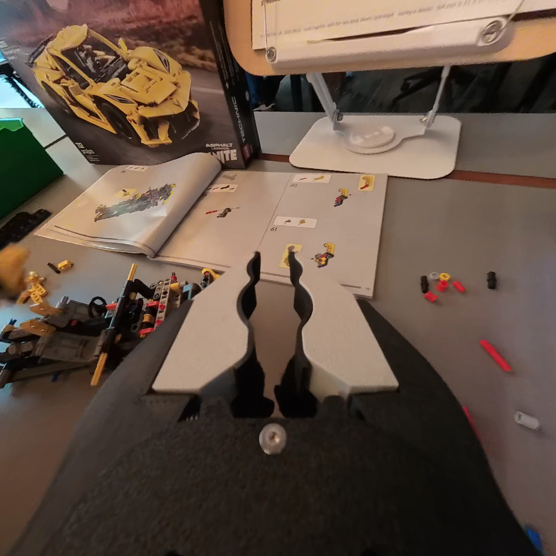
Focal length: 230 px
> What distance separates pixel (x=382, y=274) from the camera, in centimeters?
Estimated at 22.9 cm.
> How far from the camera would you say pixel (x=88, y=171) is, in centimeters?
Looks like 48.9 cm.
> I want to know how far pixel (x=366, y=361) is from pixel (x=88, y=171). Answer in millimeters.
About 646 mm, straight-line.
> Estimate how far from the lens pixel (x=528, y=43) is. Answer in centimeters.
About 17.7 cm.
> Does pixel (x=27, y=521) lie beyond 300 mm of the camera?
nope
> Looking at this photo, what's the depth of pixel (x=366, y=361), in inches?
Close to 2.8 in.
